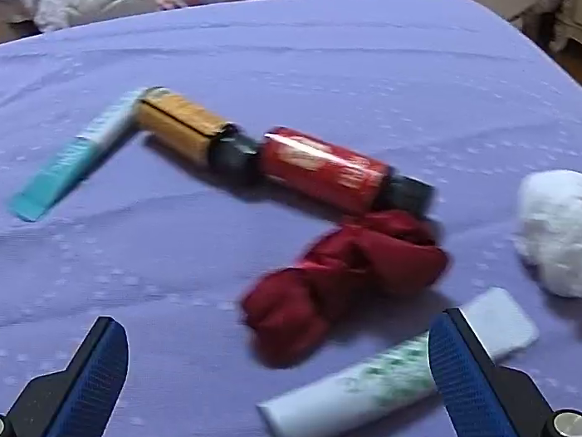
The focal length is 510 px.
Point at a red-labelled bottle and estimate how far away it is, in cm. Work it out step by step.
Pixel: (350, 181)
Edge pixels: (261, 149), (425, 210)
Size in pixels = √((425 - 261)² + (210 - 149)²) = 175 px
Physical size ≈ 6.9 cm
Distance from the camera = focal length × physical size / size in pixels = 510 × 6.9 / 175 = 20.1 cm
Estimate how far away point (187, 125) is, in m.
0.22
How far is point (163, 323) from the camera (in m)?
0.17
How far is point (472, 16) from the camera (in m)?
0.35
